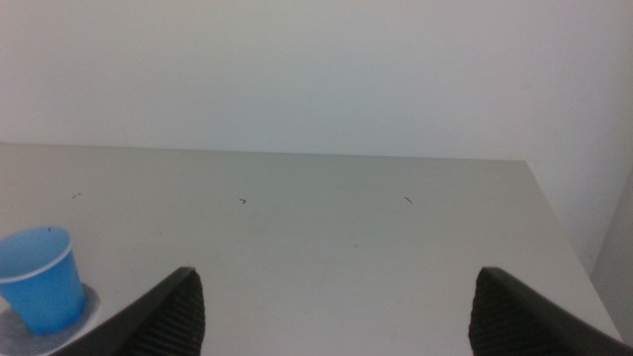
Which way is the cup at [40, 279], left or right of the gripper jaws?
Left.

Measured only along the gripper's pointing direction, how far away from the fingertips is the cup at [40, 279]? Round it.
Around 21 cm.

